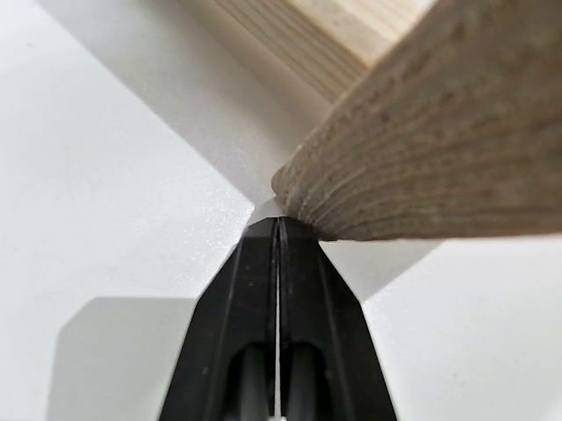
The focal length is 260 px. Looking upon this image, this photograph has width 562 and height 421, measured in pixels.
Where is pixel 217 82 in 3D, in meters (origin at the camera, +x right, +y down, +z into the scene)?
(-0.028, -0.062, 0.123)

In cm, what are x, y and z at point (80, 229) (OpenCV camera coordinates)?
(-7.1, 0.5, 9.5)

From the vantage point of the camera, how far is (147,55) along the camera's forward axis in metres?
0.12

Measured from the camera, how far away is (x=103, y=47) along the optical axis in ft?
0.40

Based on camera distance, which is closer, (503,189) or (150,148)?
(503,189)

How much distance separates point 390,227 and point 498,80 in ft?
0.11

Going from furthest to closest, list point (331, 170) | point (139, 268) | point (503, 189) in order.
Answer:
point (139, 268), point (331, 170), point (503, 189)

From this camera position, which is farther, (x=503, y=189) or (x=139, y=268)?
(x=139, y=268)

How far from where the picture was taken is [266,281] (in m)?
0.06

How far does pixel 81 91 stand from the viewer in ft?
0.37

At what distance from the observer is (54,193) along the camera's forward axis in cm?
9.8

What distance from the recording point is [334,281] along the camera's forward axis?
62 mm

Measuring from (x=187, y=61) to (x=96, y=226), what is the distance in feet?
0.28

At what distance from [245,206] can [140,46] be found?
92 mm

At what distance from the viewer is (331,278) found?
0.06 m

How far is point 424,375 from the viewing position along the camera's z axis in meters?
0.09

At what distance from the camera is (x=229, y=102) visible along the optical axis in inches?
4.74

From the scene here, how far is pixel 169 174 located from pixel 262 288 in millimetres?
69

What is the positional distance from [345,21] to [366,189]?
0.05 meters

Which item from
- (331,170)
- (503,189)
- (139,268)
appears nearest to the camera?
(503,189)

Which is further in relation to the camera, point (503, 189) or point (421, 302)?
point (421, 302)

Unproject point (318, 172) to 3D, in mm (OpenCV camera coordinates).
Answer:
(10, -12, 68)
